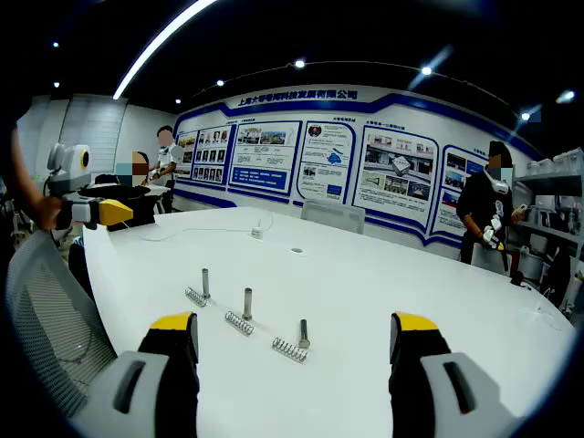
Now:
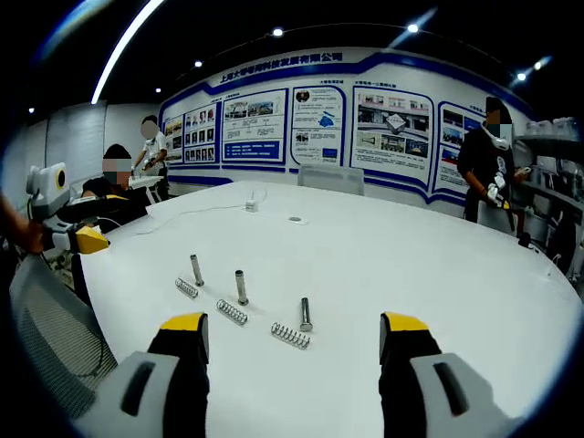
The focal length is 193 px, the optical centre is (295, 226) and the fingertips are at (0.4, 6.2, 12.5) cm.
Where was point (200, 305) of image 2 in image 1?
[207, 314]
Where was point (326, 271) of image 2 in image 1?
[324, 299]
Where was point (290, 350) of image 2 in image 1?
[289, 364]
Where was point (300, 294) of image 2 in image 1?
[300, 315]
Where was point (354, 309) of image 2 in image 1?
[348, 333]
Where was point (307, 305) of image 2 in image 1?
[306, 326]
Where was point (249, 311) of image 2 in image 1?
[253, 325]
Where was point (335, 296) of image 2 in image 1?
[331, 320]
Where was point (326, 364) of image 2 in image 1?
[320, 377]
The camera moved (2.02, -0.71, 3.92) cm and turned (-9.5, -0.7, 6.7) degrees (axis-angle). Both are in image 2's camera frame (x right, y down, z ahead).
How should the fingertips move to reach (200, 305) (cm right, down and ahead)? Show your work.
In image 1: (207, 314)
Lens distortion: too large to triangulate
Estimated depth ≈ 25.2 cm
Right of the camera ≈ -14.6 cm
Down from the camera ≈ 12.1 cm
Offset = (right, down, depth) − fingertips = (-14.6, 12.1, 25.2) − (0.4, 6.2, 12.5) = (-15.0, 5.9, 12.7) cm
Is that point where the fingertips would close? no
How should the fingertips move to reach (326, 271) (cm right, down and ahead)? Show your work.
In image 1: (324, 299)
Lens distortion: too large to triangulate
Estimated depth ≈ 36.3 cm
Right of the camera ≈ 6.0 cm
Down from the camera ≈ 8.8 cm
Offset = (right, down, depth) − fingertips = (6.0, 8.8, 36.3) − (0.4, 6.2, 12.5) = (5.6, 2.6, 23.8) cm
Is that point where the fingertips would close? no
